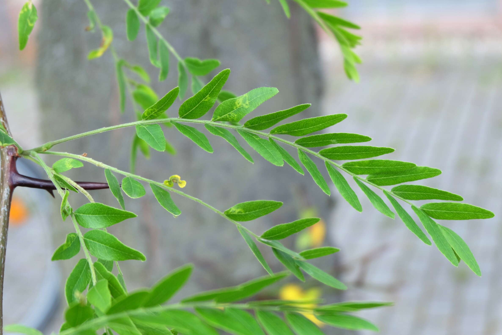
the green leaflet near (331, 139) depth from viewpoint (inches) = 12.4
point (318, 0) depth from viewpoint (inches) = 16.1
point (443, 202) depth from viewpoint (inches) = 12.3
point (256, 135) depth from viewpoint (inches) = 12.4
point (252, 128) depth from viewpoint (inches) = 12.4
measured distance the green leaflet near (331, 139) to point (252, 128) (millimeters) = 30
